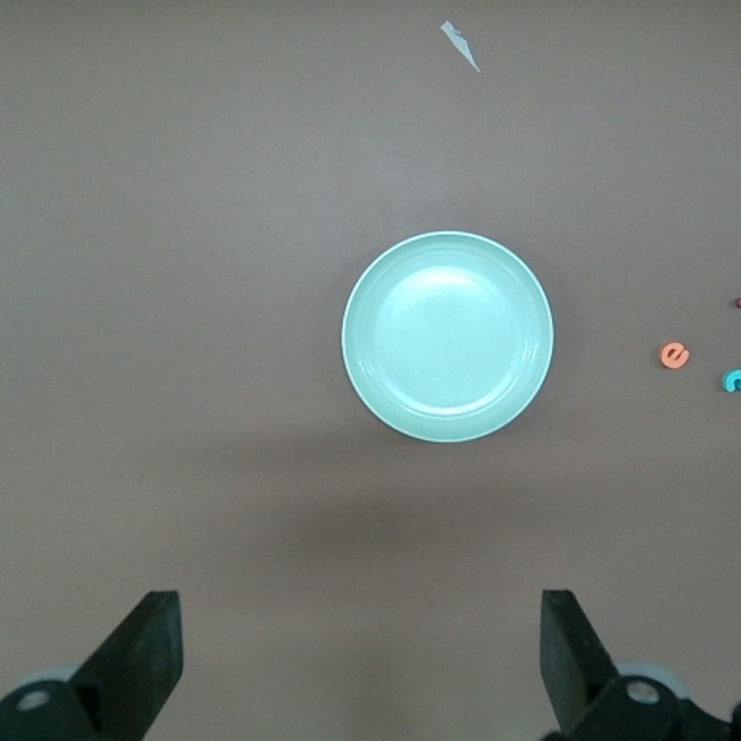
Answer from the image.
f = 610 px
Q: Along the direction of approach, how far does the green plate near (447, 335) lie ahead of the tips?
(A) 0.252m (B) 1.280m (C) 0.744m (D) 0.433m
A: (D) 0.433m
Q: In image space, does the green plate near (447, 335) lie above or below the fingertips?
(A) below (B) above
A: (B) above
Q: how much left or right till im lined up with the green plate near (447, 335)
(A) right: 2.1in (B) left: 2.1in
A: (A) right: 2.1in
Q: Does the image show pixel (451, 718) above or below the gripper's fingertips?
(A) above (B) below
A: (B) below
